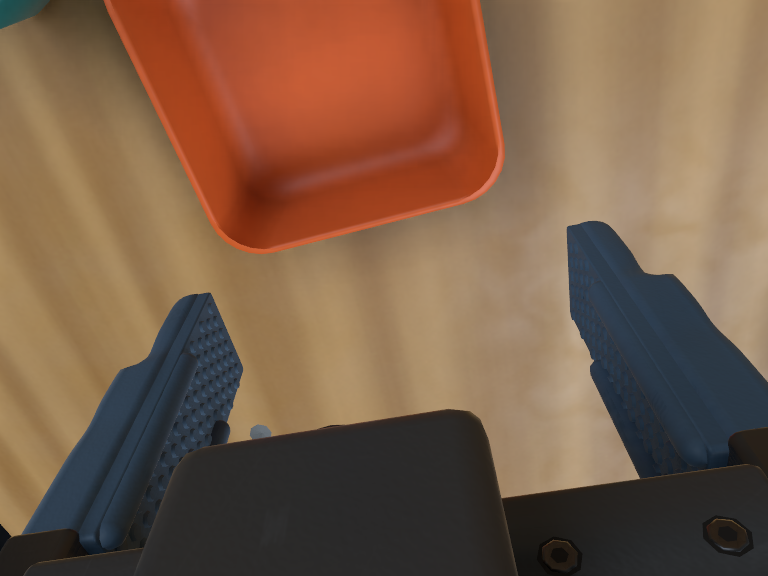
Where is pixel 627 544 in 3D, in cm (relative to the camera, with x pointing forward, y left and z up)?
(6.3, -2.7, -2.8)

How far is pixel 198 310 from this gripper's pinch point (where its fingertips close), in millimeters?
51

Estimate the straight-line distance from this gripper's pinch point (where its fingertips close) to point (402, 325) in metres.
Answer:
0.12

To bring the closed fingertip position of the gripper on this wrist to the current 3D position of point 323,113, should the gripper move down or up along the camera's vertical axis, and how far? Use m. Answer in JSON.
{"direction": "up", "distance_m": 0.072}

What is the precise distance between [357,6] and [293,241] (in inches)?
3.41

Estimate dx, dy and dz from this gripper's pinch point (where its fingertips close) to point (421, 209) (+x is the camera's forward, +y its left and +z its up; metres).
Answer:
(0.051, -0.011, 0.033)

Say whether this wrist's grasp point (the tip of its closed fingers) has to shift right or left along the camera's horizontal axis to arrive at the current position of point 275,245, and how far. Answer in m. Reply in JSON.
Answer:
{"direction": "left", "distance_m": 0.044}

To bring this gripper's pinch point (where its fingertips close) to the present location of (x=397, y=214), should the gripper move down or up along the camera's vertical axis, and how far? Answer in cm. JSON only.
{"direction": "up", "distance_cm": 3.1}

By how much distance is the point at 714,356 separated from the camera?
9.6 cm

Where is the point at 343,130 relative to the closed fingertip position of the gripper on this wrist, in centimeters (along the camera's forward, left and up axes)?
(6.8, 1.8, 6.6)

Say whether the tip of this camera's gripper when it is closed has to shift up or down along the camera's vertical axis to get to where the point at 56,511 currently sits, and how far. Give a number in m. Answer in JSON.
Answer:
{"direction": "down", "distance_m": 0.034}

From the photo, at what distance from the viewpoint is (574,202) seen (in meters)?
0.25

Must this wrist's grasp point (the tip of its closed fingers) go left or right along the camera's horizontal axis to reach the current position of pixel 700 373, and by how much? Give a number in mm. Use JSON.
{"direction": "right", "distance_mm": 49}

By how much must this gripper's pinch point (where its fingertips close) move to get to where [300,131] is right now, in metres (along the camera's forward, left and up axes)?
(0.068, 0.035, 0.066)

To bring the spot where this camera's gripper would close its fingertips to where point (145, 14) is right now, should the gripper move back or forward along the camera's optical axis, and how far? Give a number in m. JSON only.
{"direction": "forward", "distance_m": 0.028}

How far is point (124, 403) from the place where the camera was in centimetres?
11.9

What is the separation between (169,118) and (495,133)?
11.0 centimetres

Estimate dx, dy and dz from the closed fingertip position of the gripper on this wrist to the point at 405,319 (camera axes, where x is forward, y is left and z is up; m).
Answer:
(0.120, -0.008, -0.011)

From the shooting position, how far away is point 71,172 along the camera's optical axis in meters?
0.24

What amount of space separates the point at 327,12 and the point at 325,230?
0.08 meters
